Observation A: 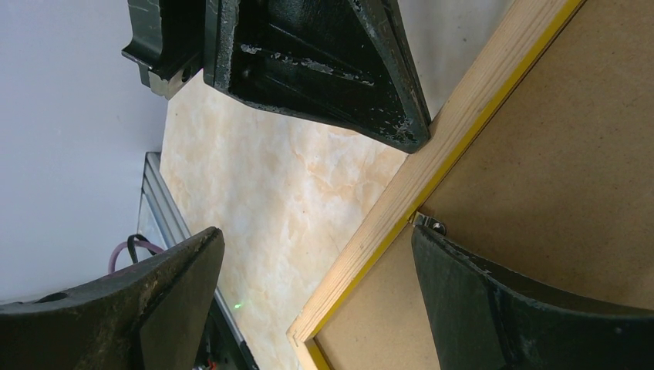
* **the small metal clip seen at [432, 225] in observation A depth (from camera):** 15 cm.
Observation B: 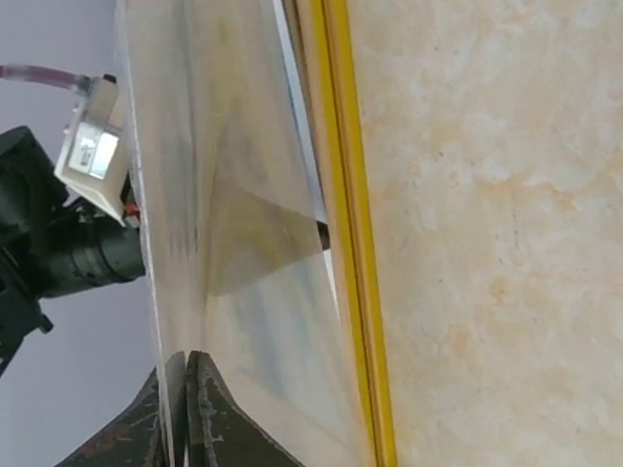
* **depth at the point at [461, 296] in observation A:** 10 cm.
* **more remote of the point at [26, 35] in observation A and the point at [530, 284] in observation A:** The point at [26, 35] in observation A.
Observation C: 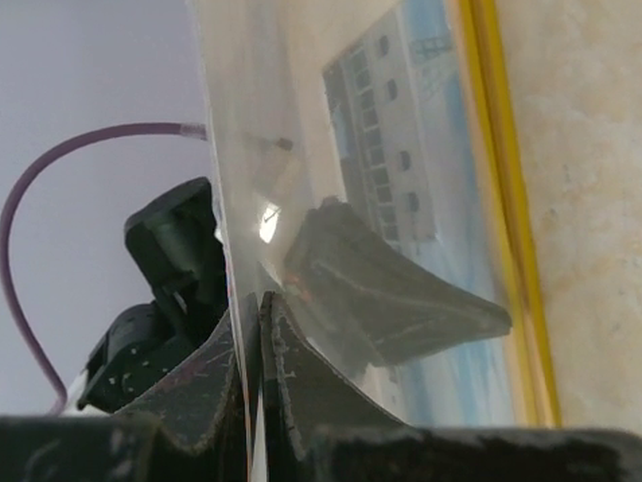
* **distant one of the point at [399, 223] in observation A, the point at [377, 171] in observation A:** The point at [377, 171] in observation A.
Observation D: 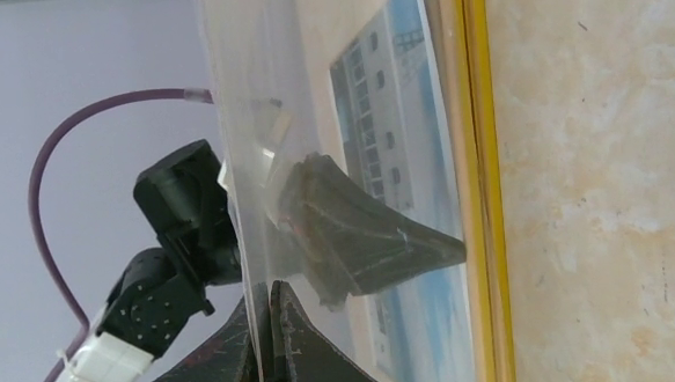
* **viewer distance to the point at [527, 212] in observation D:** 32 cm.
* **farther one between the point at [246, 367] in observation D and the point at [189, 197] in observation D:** The point at [189, 197] in observation D.
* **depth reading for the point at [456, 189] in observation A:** 14 cm.
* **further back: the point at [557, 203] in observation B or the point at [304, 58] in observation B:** The point at [304, 58] in observation B.
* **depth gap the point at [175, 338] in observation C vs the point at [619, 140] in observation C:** 11 cm.
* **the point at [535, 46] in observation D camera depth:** 29 cm.
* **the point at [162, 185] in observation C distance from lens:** 80 cm.
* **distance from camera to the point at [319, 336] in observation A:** 21 cm.
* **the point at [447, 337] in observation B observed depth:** 35 cm.
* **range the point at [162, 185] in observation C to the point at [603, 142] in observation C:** 63 cm.
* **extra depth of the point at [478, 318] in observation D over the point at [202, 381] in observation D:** 29 cm.
